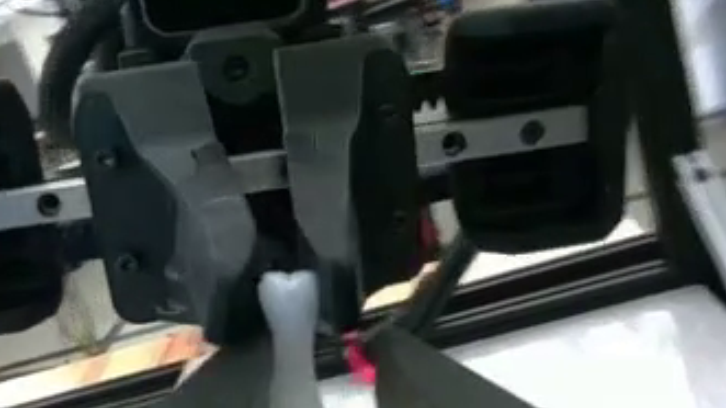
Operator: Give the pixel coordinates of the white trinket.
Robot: (292,349)
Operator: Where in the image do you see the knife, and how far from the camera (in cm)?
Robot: I don't see a knife.
